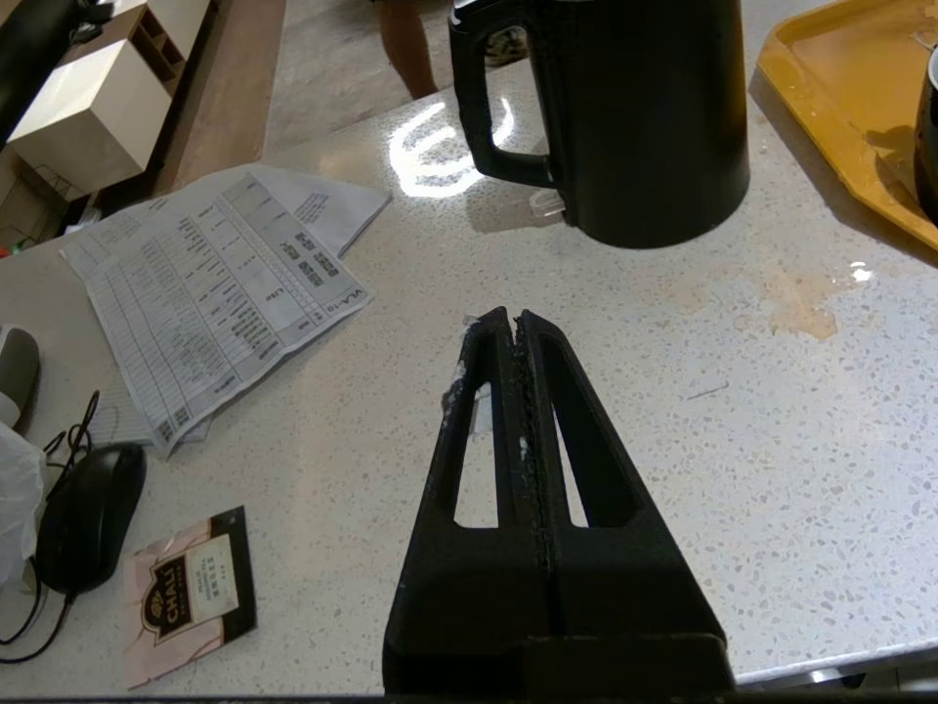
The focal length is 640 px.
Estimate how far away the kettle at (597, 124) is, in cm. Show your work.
Actual size ~ 18.8 cm
Endpoints: (461, 124), (746, 124)
Size in pixels = 746 - 461 = 285 px
Depth = focal length * actual size / size in pixels = 640 * 18.8 / 285 = 42.2 cm
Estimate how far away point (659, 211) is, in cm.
43.6
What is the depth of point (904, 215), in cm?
38.1
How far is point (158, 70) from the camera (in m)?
2.665
